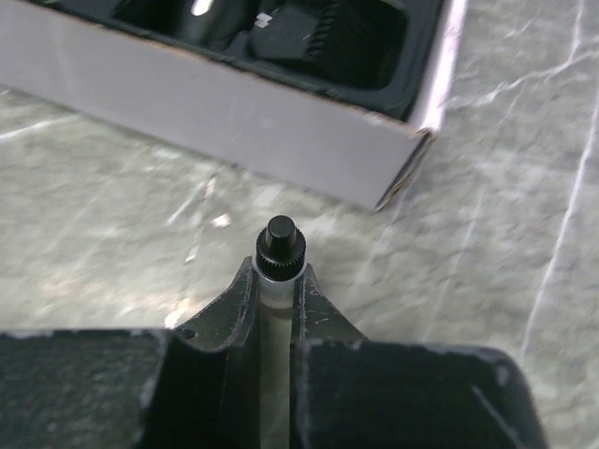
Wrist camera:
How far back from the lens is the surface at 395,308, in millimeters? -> 154 millimeters
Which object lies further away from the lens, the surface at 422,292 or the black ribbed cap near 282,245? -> the surface at 422,292
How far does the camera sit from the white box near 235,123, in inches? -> 5.8 inches
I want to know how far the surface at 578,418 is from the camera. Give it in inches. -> 5.7 inches
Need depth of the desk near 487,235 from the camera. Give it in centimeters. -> 17.2 centimeters
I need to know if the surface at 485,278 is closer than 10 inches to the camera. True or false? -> true
